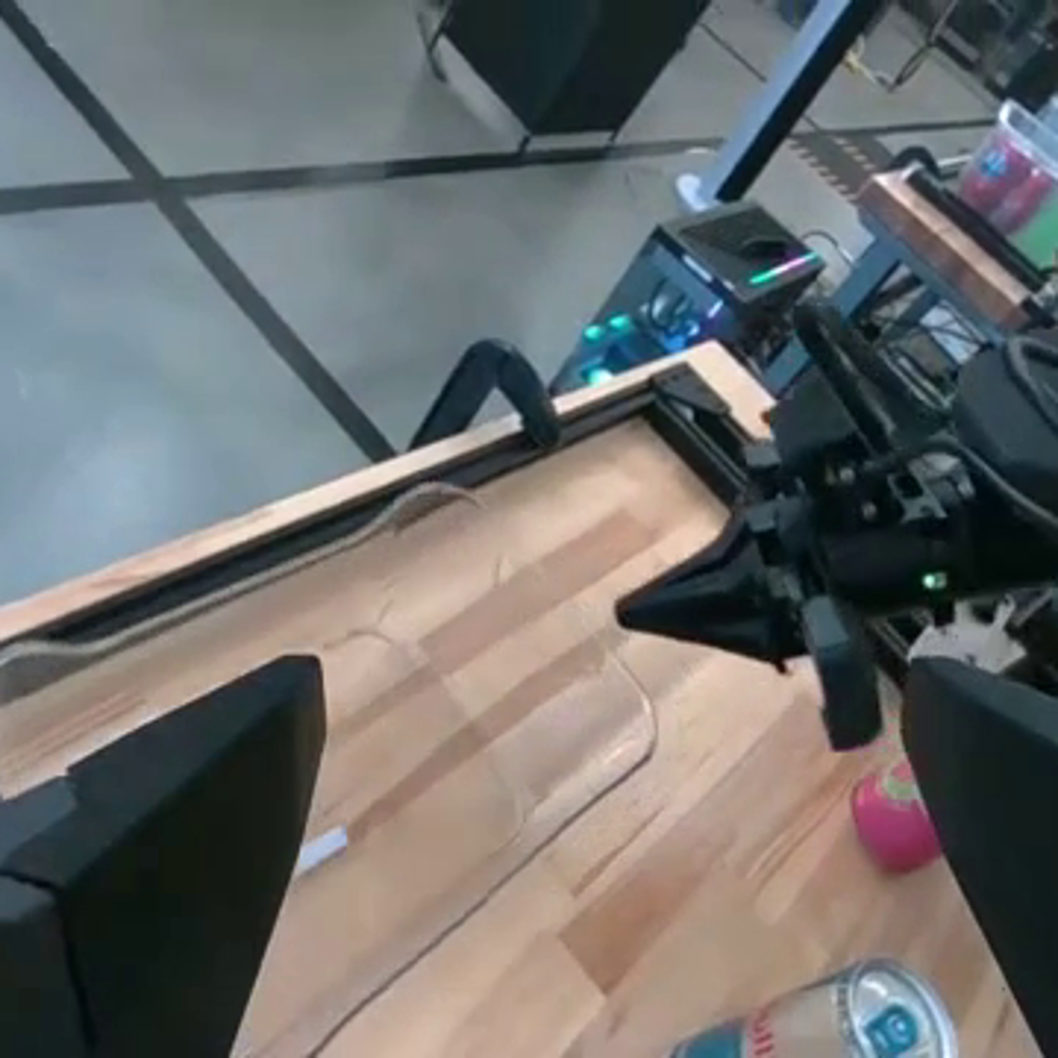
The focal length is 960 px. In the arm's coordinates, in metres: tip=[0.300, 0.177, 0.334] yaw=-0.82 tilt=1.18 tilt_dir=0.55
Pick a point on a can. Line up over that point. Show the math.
Can: pixel (871, 1012)
Going straight down, the gripper lands: below the image
Error right in the image ~ 0.234 m
Error up in the image ~ 0.065 m
Image right, in the arm's axes = (cos(yaw), sin(yaw)) = (cos(-0.82), sin(-0.82)) = (0.682, -0.731)
Image up, in the arm's axes = (-sin(yaw), cos(yaw)) = (0.731, 0.682)
Move = error right * image right + error up * image up = 0.234 * (0.682, -0.731) + 0.065 * (0.731, 0.682) = (0.207, -0.127) m
Goal = tip + move = (0.300, 0.177) + (0.207, -0.127) = (0.507, 0.050) m
Length of the move = sqrt(0.207**2 + (-0.127)**2) = 0.243 m
Lined up before the move (within 0.02 m)? 0.243 >= 0.02, so no
